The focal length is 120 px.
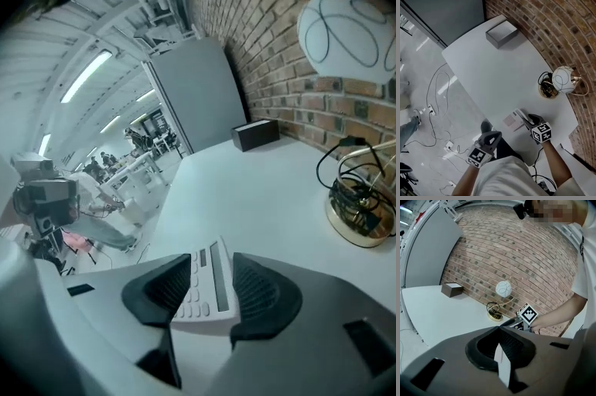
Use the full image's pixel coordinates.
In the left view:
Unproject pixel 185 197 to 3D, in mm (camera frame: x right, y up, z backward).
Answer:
(-45, 1, -412)

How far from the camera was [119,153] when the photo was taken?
13.878 ft

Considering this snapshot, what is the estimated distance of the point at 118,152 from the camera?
13.773 ft

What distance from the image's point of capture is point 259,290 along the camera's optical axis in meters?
0.06

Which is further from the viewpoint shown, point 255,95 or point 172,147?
point 172,147

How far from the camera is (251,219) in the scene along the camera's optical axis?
0.23 m

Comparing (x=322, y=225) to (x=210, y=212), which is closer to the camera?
(x=322, y=225)

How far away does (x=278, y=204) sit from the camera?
223mm

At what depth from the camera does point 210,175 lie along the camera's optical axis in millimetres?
451

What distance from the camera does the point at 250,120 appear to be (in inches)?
31.49

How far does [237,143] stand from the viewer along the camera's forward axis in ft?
1.64

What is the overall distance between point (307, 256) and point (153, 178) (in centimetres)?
350.8

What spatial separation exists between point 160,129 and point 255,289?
538.1 cm

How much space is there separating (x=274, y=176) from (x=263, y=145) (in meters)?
0.26

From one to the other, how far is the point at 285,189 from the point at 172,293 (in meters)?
0.30

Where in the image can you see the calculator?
(209, 293)

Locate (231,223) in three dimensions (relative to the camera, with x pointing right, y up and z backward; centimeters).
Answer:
(7.4, -5.8, -25.0)

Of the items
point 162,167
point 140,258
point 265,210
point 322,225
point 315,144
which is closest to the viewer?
point 322,225
